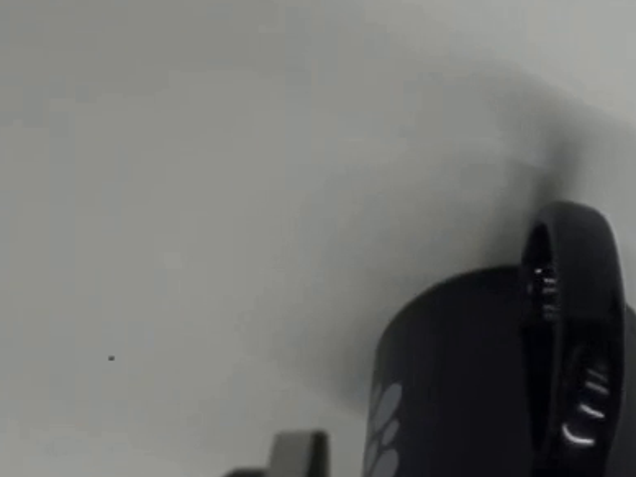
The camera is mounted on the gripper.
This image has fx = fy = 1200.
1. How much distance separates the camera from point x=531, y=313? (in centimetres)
I'd estimate 29.3 centimetres.
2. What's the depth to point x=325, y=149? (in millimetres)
Somewhere near 315 millimetres.
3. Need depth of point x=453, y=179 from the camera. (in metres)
Its depth is about 0.317 metres.
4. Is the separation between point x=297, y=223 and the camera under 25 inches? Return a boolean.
true
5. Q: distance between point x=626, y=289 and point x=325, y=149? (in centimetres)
Around 9.4 centimetres, point to point.
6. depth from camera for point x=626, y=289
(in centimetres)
Approximately 33.2 centimetres.
